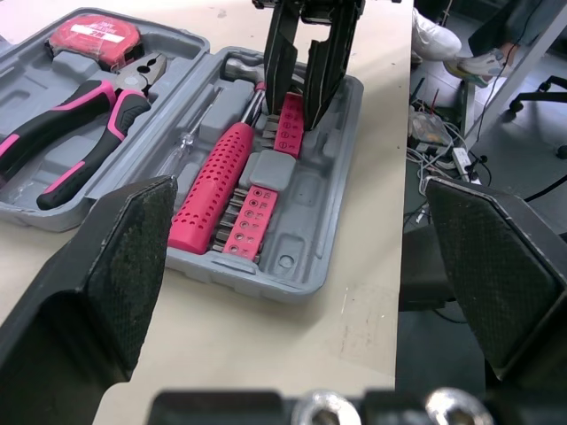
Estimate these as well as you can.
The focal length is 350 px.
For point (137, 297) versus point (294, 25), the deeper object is point (294, 25).
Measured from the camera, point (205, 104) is 24.4cm away.
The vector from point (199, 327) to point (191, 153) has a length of 11.2cm.
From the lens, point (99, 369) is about 6.2cm away.
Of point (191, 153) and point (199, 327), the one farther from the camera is point (191, 153).
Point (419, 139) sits 115.0cm from the camera.
